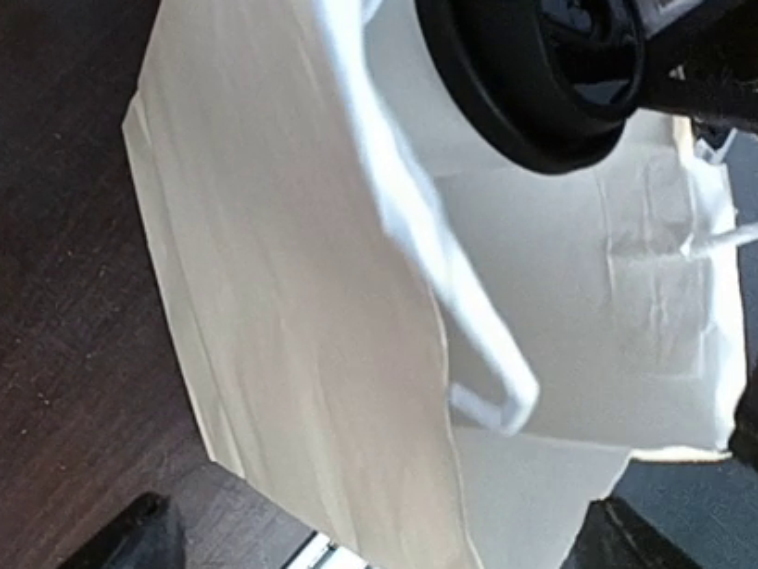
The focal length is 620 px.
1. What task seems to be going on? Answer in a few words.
Putting a lidded cup into a bag
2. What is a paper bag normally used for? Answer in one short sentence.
It is used for carrying items such as shopping or takeaway food.
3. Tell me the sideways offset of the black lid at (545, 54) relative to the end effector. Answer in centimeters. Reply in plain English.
3.8 cm right, approximately.
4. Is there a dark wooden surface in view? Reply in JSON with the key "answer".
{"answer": "yes"}
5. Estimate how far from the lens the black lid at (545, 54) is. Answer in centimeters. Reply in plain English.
Its depth is about 13.8 cm.
